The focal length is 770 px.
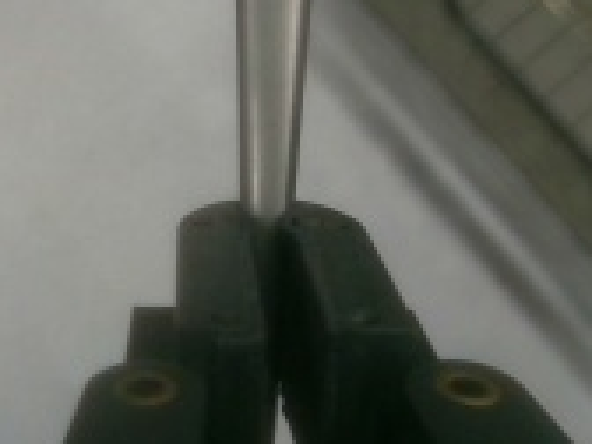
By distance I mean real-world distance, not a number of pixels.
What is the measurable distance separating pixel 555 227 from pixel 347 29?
76 mm

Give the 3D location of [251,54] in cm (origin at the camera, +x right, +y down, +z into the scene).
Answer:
(-0.5, -1.8, 8.3)

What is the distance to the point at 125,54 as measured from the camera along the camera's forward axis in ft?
0.65

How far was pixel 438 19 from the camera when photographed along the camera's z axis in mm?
186

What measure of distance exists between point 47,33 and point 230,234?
13.2 cm

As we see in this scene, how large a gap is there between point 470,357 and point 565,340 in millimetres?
26

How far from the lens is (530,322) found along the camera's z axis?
207 millimetres

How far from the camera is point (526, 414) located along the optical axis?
69 mm

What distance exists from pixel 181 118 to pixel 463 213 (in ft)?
0.26

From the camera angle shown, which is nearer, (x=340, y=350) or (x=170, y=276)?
(x=340, y=350)

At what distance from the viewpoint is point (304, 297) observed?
3.22 inches

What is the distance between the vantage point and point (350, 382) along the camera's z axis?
74 millimetres

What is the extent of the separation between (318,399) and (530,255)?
14.5 centimetres

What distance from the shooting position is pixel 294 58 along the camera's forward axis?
0.275 feet

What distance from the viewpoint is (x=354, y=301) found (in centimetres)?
7.8

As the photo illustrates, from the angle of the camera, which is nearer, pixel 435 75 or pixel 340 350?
pixel 340 350

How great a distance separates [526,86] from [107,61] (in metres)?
0.10

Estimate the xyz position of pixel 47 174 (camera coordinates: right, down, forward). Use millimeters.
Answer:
(-63, -12, 189)

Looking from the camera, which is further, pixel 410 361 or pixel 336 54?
pixel 336 54

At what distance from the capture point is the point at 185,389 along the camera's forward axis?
0.07 m

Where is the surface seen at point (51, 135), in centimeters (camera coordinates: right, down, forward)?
(-6.3, -2.2, 19.1)
